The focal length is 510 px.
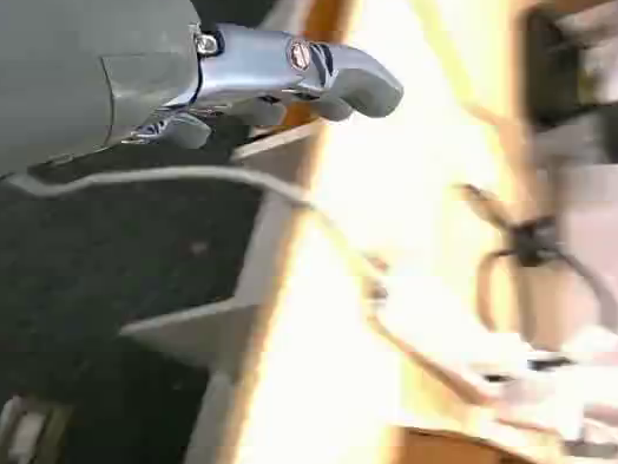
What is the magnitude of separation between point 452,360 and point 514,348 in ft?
0.18

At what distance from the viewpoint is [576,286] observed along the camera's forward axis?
754 mm

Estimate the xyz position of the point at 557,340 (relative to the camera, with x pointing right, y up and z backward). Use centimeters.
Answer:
(34.6, -15.3, -72.9)

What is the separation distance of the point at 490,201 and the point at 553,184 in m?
0.30

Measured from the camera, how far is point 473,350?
16.72 inches

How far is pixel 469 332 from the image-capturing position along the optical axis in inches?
17.04

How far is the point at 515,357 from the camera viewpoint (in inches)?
16.78

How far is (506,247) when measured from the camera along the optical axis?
62.9 cm

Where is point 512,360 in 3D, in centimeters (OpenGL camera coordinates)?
(16.5, -10.5, -42.1)

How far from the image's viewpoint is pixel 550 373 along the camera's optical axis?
1.478ft

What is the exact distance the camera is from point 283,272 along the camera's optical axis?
32.6cm

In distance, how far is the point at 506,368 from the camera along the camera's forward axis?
422mm

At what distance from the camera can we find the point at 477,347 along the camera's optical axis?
42.4 centimetres

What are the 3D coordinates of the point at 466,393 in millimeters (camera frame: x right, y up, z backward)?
(146, -152, -482)
